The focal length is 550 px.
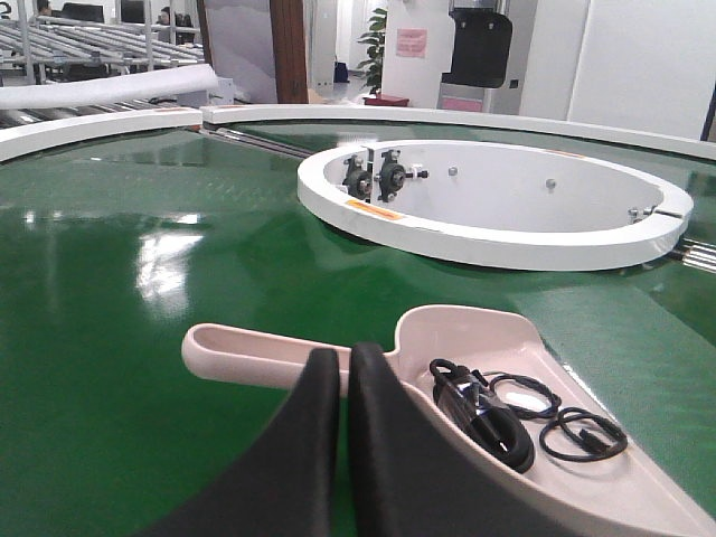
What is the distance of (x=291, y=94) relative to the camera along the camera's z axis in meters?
1.89

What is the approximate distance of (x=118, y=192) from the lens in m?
0.81

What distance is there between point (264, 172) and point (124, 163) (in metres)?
0.24

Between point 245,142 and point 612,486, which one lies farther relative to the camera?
point 245,142

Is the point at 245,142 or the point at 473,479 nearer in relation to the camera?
the point at 473,479

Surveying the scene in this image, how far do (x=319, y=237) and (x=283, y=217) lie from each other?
0.09 meters

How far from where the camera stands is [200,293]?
1.740 feet

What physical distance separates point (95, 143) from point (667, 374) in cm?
103.8

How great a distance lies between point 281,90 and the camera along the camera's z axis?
74.88 inches

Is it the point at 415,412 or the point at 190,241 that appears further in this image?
the point at 190,241

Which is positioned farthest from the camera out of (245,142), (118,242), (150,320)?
(245,142)

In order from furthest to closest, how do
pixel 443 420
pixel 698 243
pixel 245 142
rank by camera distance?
pixel 245 142 → pixel 698 243 → pixel 443 420

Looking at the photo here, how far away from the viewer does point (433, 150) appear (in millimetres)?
1175

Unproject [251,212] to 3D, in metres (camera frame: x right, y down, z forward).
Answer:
(-0.128, -0.045, 0.776)

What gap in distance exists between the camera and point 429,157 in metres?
1.17

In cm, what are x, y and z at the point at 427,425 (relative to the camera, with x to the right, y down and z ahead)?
(1.4, 3.0, 9.0)

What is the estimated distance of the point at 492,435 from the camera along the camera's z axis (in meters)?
0.34

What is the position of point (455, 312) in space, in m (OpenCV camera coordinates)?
(0.090, 0.054, 0.433)

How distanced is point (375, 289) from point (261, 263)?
13.3cm

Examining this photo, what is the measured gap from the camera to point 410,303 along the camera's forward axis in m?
0.54

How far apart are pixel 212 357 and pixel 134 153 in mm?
854

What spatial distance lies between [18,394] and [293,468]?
367 mm

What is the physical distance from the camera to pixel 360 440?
0.09 meters
